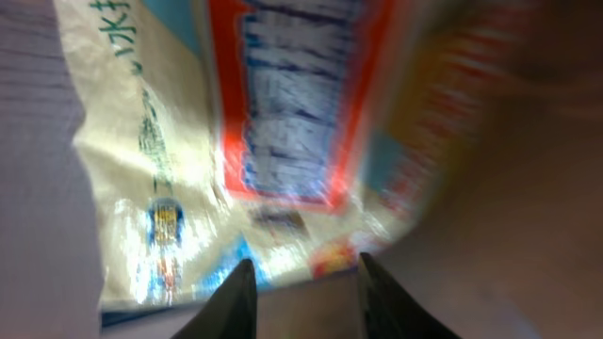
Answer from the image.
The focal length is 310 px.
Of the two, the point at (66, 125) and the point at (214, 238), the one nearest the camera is the point at (66, 125).
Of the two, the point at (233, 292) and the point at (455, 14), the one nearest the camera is the point at (233, 292).
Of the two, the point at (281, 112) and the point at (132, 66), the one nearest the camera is the point at (132, 66).
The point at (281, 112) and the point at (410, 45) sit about 6.5 cm from each other.
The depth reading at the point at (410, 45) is 13.6 cm.
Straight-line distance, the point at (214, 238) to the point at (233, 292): 11.2 cm.
